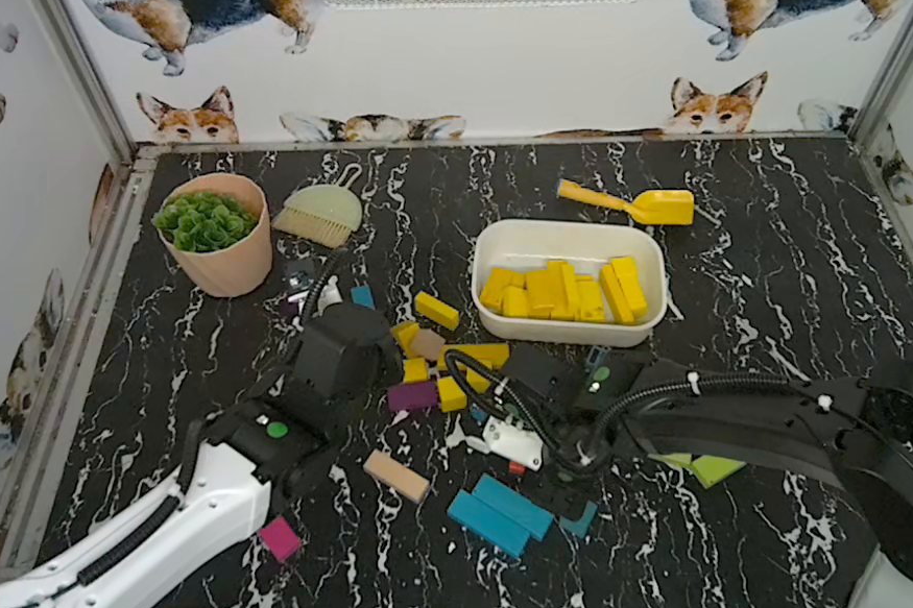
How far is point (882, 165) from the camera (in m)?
1.258
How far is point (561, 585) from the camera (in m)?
0.822
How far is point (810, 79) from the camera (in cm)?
120.5
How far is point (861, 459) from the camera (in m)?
0.467
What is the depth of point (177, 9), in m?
1.083
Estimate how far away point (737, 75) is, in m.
1.202
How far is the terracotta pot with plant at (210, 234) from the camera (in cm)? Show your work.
Edge pixels: (210, 173), (210, 294)
True size ≈ 16.1 cm
Size in the image = 294 - 173 = 121 px
Focal length ≈ 780 px
Depth = focal length × true size / size in the image = 780 × 16.1 / 121 = 103.8 cm
